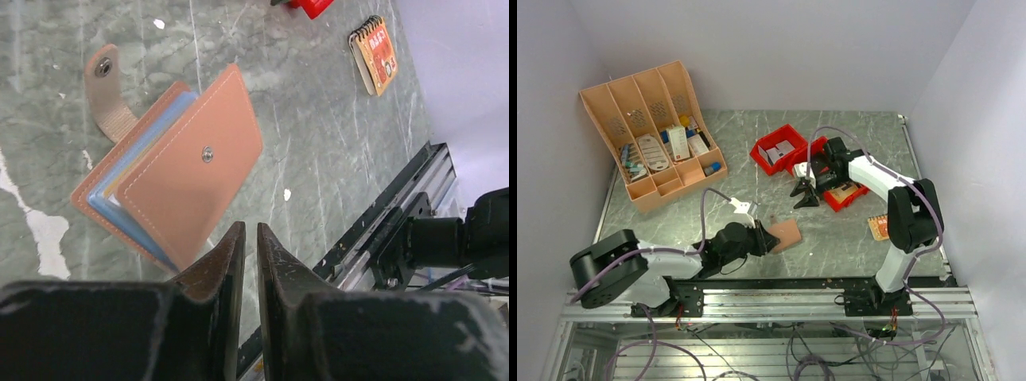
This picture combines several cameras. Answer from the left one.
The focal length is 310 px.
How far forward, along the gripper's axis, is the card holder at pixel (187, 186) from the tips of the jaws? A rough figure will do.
3 cm.
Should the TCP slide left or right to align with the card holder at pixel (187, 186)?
Left.
